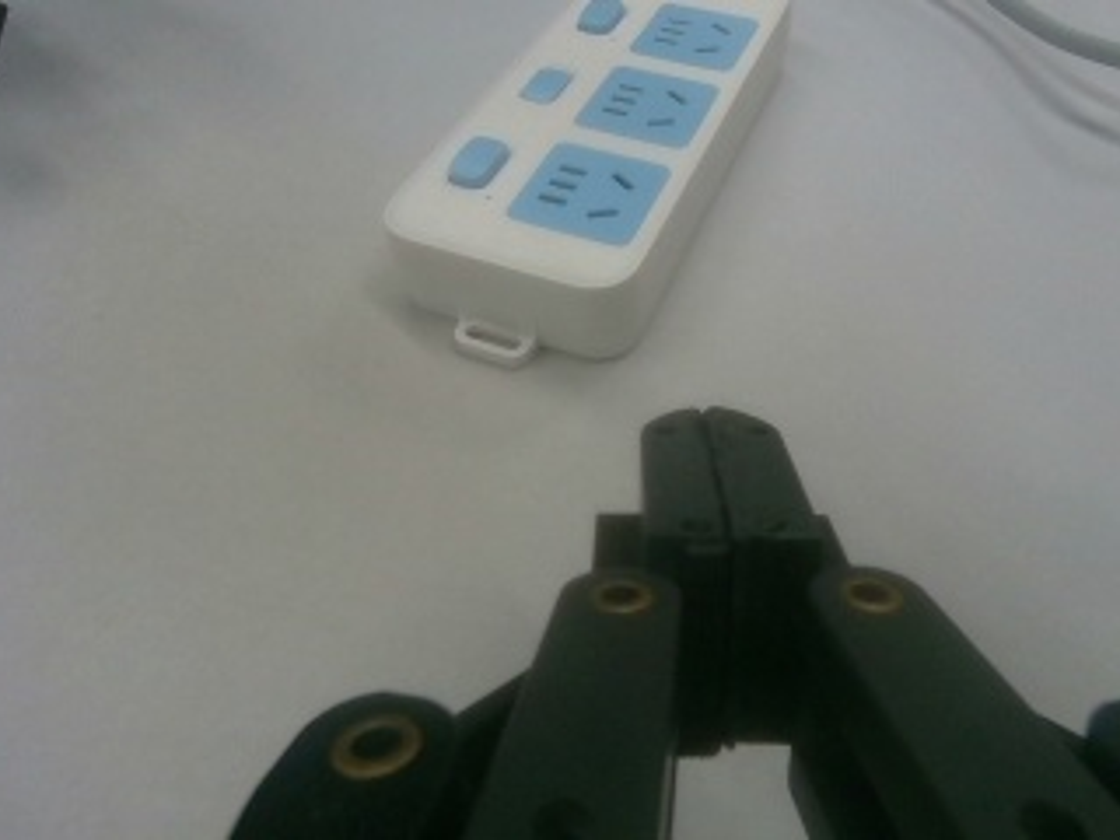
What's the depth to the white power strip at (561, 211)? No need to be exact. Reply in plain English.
The z-distance from the camera to the white power strip at (561, 211) is 8 inches.
